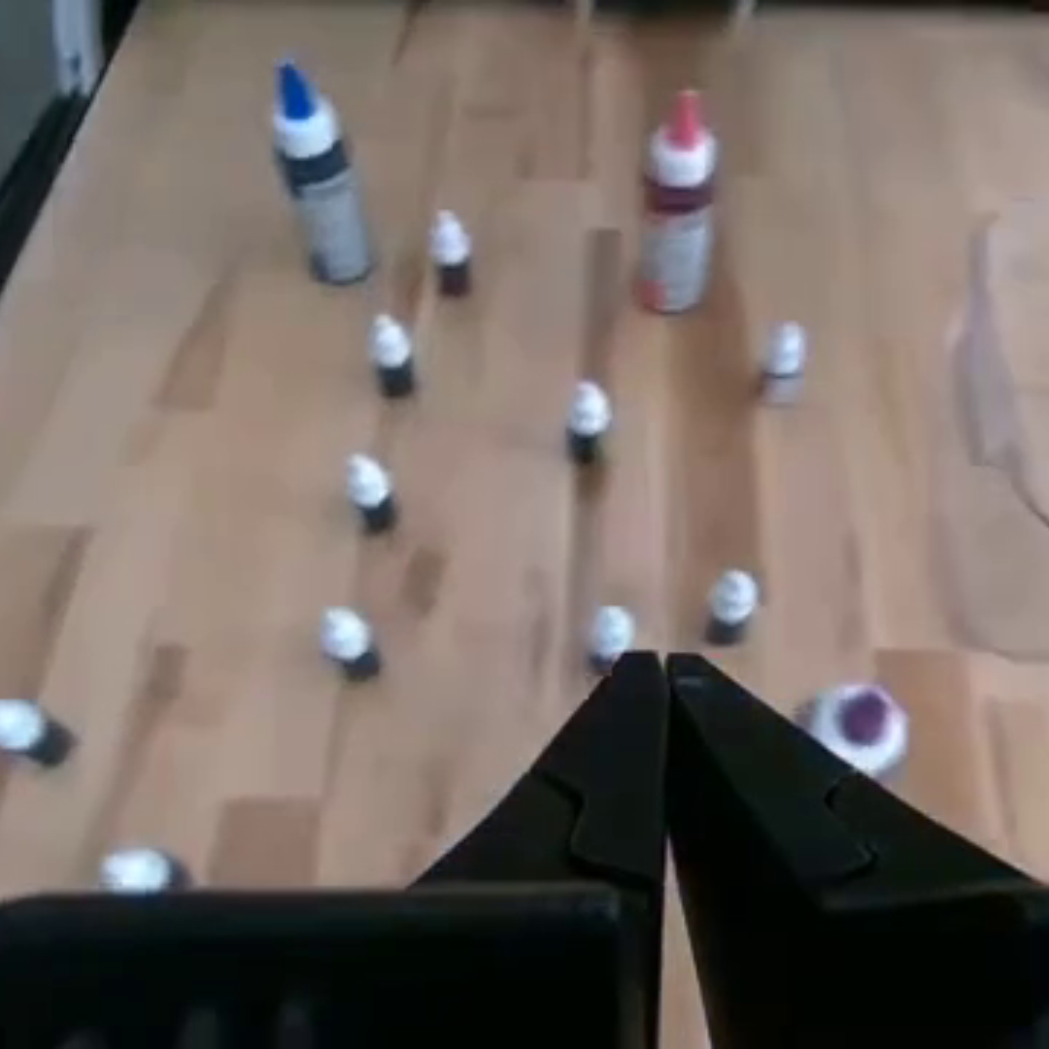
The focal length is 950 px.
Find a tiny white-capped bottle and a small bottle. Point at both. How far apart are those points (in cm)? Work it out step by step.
Tiny white-capped bottle: pixel (368, 482), depth ≈ 40.1 cm
Small bottle: pixel (677, 179), depth ≈ 42.2 cm
Gap across the image ≈ 19.1 cm
Depth gap = 42.2 - 40.1 = 2.1 cm
Total distance = √(gap across the image² + depth gap²) = √(19.1² + 2.1²) = 19.2 cm
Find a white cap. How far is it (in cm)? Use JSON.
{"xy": [342, 625], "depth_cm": 36.2}
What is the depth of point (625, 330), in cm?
49.0
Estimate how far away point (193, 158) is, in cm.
55.6
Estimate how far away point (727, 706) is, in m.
0.088
